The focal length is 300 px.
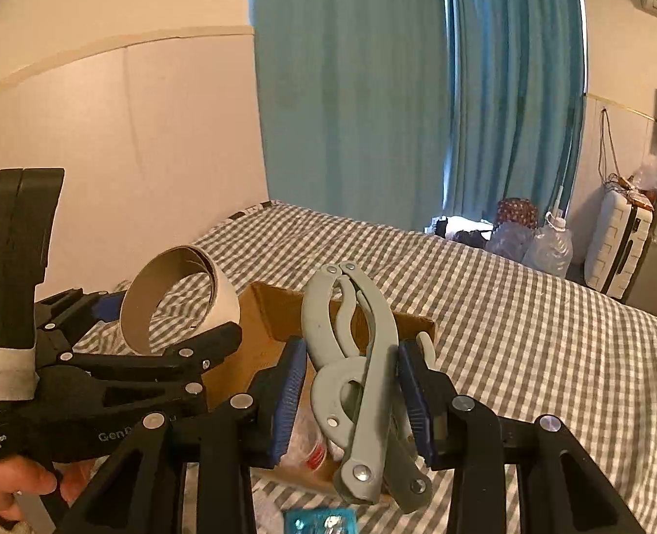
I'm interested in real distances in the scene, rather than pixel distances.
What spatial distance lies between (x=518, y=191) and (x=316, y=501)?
6.864ft

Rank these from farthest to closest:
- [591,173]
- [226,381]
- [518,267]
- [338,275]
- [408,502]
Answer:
[591,173] → [518,267] → [226,381] → [338,275] → [408,502]

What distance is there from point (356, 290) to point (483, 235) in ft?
6.488

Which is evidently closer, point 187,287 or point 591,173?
point 187,287

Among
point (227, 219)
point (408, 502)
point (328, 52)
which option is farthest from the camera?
point (328, 52)

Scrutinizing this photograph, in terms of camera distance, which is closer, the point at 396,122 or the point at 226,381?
the point at 226,381

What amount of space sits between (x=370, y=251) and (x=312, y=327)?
44.1 centimetres

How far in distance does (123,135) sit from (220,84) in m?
0.259

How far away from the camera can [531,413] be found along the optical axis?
0.865 ft

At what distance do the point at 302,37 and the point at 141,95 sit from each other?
68.2 cm

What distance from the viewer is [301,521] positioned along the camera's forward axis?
8.43 inches

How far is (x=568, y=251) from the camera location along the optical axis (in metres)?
1.163

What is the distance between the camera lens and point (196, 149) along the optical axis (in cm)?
61.9

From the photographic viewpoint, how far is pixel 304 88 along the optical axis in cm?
96.7

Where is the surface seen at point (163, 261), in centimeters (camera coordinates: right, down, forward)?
(-14.3, -0.5, 23.0)

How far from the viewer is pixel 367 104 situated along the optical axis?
1.217 metres

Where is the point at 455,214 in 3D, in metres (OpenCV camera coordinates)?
(0.927, -0.392, 2.037)

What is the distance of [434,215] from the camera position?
6.849ft

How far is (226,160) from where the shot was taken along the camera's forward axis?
2.250ft

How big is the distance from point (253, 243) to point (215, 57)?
0.465 m

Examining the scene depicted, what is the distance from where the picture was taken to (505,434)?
0.060m

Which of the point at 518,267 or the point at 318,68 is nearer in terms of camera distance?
the point at 518,267

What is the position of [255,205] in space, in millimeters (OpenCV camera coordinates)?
(-201, -169, 793)
